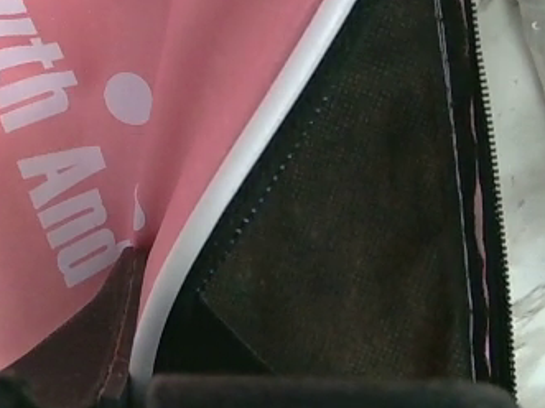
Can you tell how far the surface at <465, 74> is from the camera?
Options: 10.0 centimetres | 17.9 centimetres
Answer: 17.9 centimetres
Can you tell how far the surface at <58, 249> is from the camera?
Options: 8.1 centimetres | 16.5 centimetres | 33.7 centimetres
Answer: 16.5 centimetres
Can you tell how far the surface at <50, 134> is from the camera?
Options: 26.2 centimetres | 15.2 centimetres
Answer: 15.2 centimetres
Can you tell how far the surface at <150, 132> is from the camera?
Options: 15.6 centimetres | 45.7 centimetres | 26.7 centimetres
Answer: 15.6 centimetres
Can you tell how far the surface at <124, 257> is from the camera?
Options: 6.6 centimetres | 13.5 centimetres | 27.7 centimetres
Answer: 13.5 centimetres
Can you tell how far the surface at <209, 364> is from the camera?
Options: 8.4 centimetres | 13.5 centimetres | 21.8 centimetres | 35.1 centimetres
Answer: 8.4 centimetres
